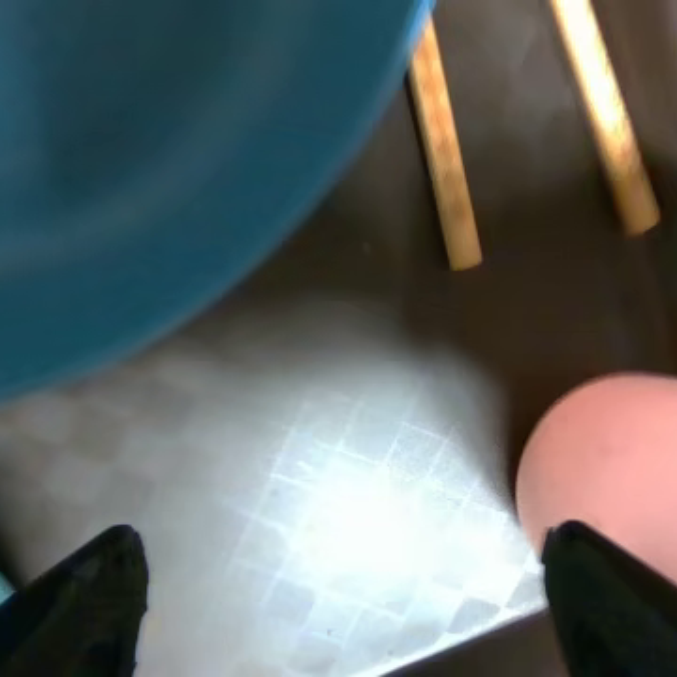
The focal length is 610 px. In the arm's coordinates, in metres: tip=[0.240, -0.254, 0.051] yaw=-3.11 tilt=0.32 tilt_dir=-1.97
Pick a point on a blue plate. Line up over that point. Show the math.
Blue plate: pixel (34, 162)
Where the gripper would land: (311, 436)
Gap right in the image ≈ -0.060 m
Gap up in the image ≈ 0.065 m
Image right, in the arm's axes = (cos(yaw), sin(yaw)) = (cos(-3.11), sin(-3.11)) = (-1.000, -0.032)
Image up, in the arm's axes = (-sin(yaw), cos(yaw)) = (0.032, -1.000)
Move = gap right × image right + gap up × image up = -0.060 × (-1.000, -0.032) + 0.065 × (0.032, -1.000) = (0.062, -0.063) m
New position = tip + move = (0.240, -0.254) + (0.062, -0.063) = (0.302, -0.317) m
Length of the move = √(0.062² + (-0.063)²) = 0.088 m
Lined up before the move (within 0.02 m)? 0.088 ≥ 0.02, so no
